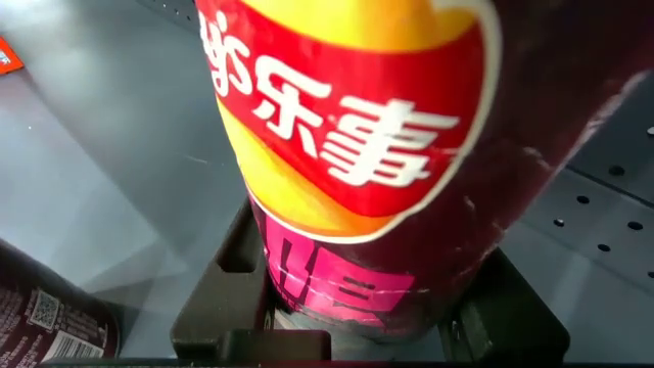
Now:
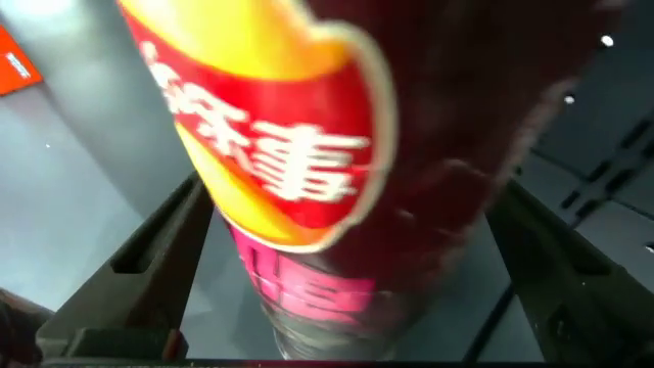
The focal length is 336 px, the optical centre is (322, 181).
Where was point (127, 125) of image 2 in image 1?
[108, 108]
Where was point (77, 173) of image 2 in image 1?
[59, 153]
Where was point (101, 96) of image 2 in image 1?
[82, 82]
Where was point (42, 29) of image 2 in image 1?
[21, 19]
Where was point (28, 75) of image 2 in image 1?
[8, 61]
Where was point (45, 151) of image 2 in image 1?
[27, 134]
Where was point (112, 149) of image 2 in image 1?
[94, 131]
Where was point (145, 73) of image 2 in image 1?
[126, 60]
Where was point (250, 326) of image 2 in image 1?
hidden
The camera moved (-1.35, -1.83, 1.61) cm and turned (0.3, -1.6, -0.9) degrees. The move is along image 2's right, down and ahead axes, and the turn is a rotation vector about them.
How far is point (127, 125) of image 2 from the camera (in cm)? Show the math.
In image 1: (108, 108)
Lens distortion: small
Without the rotation = (108, 108) rotated by (-0.3, 1.6, 0.9) degrees = (122, 108)
Disparity in y = 108 - 125 = -17 px
Pixels from centre = 108 - 181 = -73 px
Depth = (focal length * move down - pixels from centre * move ahead) / disparity = (336 * (-1.83) - (-73) * 1.61) / (-17) = (-614.88 - (-117.53)) / (-17) = -497.35 / (-17) = 29.3 cm
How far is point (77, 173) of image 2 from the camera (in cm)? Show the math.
In image 1: (59, 153)
Lens distortion: small
Without the rotation = (59, 153) rotated by (-0.3, 1.6, 0.9) degrees = (74, 151)
Disparity in y = 151 - 173 = -22 px
Pixels from centre = 151 - 181 = -30 px
Depth = (focal length * move down - pixels from centre * move ahead) / disparity = (336 * (-1.83) - (-30) * 1.61) / (-22) = (-614.88 - (-48.3)) / (-22) = -566.58 / (-22) = 25.8 cm
